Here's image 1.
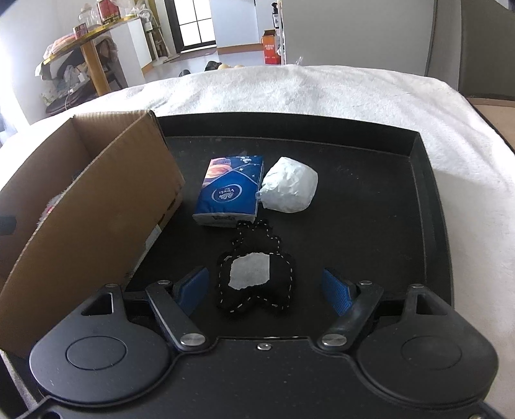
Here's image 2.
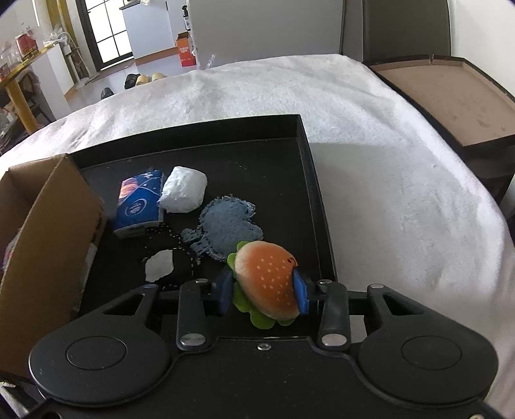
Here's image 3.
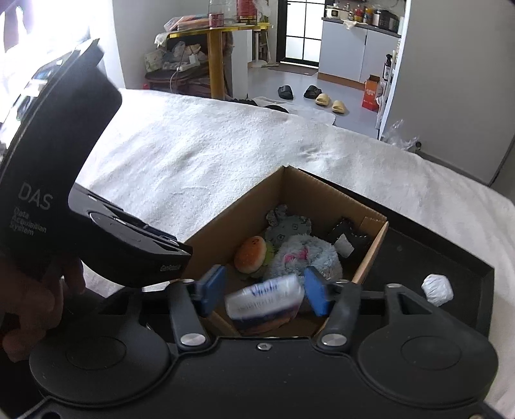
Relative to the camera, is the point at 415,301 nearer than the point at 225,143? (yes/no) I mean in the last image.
yes
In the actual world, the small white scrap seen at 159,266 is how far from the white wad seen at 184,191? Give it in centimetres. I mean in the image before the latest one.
~6.4 cm
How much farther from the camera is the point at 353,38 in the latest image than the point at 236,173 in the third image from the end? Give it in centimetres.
150.3 cm
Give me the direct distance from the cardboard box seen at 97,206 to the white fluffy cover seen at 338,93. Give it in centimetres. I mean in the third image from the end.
~34.1 cm
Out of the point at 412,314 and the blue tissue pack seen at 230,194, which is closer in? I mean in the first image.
the point at 412,314
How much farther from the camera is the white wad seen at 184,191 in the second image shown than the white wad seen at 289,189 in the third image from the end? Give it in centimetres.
2.7 cm
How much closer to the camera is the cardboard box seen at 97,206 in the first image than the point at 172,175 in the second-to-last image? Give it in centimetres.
8.6 cm
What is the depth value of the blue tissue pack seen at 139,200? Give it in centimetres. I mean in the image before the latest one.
~19.2 cm
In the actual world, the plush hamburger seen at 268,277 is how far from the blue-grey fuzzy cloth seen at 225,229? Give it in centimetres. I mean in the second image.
~7.4 cm
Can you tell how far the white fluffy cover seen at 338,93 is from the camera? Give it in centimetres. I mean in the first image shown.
~31.9 cm
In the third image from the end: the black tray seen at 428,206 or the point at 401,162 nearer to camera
the black tray seen at 428,206
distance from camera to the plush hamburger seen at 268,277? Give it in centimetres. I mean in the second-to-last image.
~11.4 cm
